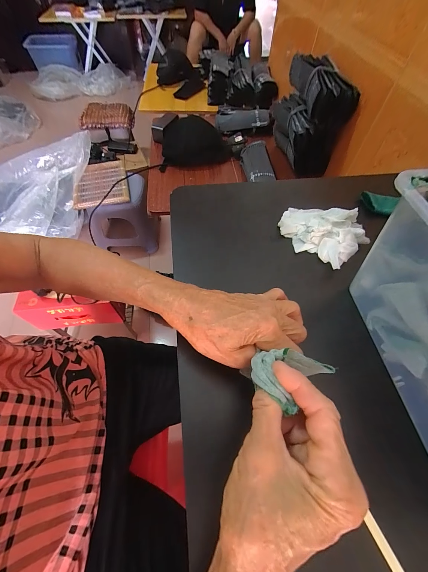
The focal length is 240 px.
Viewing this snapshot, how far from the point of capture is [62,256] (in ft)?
0.885

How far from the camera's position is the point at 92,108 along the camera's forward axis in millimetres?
1613

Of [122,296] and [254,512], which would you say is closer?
[254,512]

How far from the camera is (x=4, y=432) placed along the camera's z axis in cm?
19.5

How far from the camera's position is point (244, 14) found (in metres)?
1.735

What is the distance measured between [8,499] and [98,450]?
115 millimetres

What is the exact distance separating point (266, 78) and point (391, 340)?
123.0 cm

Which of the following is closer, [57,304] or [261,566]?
[261,566]

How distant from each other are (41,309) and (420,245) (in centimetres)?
88.6

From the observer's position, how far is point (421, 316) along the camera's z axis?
7.95 inches

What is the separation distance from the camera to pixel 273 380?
6.73 inches

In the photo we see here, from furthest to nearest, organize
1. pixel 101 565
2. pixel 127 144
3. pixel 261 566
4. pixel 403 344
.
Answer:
1. pixel 127 144
2. pixel 101 565
3. pixel 403 344
4. pixel 261 566

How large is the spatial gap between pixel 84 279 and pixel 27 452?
165 mm

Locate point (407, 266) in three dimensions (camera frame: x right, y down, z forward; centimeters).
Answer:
(17.2, -1.7, 21.2)

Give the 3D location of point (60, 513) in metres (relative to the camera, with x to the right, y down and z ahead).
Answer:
(-0.161, 0.237, 0.244)

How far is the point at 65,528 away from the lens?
24.8cm

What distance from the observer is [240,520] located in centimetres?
13.0

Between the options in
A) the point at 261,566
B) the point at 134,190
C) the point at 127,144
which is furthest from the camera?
the point at 127,144

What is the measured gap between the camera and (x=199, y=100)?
1216 millimetres

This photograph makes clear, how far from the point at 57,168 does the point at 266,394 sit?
1.429m

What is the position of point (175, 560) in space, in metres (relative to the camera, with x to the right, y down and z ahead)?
(-0.048, 0.338, 0.289)

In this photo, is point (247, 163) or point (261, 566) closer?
point (261, 566)

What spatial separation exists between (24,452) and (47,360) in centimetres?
11.0
